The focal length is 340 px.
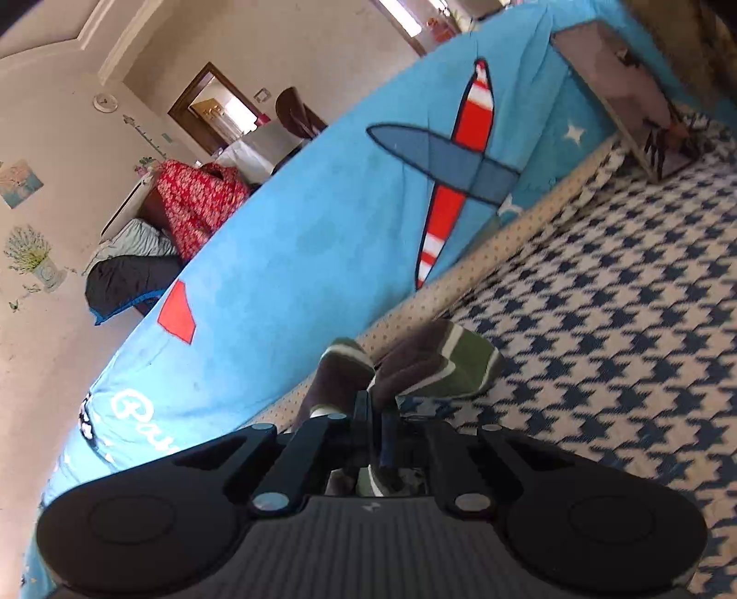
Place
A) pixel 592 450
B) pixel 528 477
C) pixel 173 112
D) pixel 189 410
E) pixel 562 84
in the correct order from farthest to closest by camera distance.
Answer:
pixel 173 112 → pixel 189 410 → pixel 562 84 → pixel 592 450 → pixel 528 477

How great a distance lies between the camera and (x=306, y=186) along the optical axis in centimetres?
27.2

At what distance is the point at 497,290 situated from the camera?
252 mm

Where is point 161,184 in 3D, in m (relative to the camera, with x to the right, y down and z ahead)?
(-0.783, -0.509, 1.040)

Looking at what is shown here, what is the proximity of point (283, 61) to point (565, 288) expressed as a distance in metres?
3.831

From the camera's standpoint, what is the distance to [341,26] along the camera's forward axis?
2.483 m

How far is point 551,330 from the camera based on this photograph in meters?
0.193

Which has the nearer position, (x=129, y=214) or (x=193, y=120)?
(x=129, y=214)

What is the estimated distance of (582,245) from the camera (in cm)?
21.5

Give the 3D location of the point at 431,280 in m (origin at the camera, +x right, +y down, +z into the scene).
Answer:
(0.051, -0.033, 0.282)

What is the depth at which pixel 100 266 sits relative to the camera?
46.22 inches

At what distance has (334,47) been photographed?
8.657ft

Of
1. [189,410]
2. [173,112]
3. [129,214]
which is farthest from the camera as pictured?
[173,112]

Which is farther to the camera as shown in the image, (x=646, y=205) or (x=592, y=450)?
(x=646, y=205)

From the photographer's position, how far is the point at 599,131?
22.8 centimetres

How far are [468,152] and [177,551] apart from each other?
294 mm

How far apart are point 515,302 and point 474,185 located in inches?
4.10

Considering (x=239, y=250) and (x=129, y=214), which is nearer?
(x=239, y=250)

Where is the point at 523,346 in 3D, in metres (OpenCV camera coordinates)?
(0.096, 0.016, 0.200)

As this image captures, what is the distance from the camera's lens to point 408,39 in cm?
256.6

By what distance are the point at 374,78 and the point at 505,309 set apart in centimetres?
360.2

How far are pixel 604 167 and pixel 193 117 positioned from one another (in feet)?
14.816

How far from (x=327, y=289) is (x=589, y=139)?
11.07 inches
